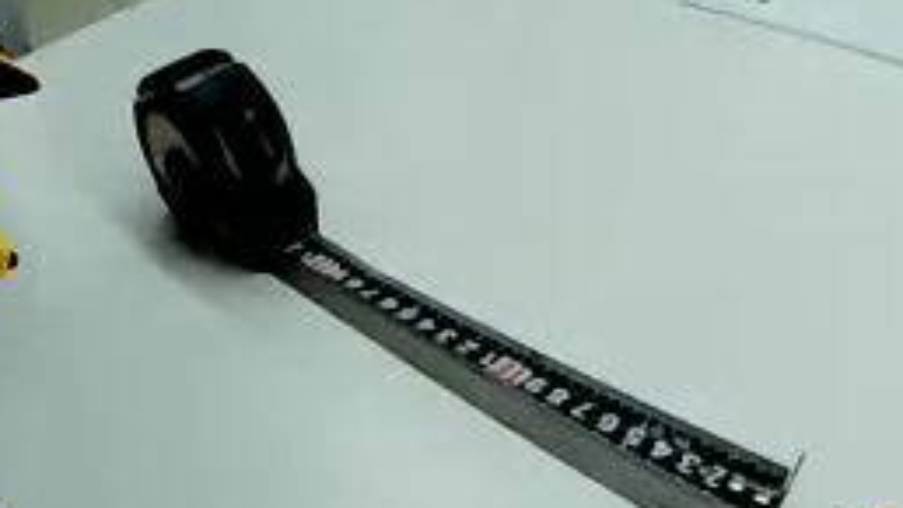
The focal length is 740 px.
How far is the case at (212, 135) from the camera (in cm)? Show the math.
Actual size: about 9.5 cm
Edges: (181, 62), (268, 264)
Apparent size = sqrt((268 - 181)^2 + (264 - 62)^2) = 220 px
Depth = focal length * actual size / apparent size = 740 * 9.5 / 220 = 32.0 cm
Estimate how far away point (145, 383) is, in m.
0.267
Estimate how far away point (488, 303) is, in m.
0.284
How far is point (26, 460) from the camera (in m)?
0.235
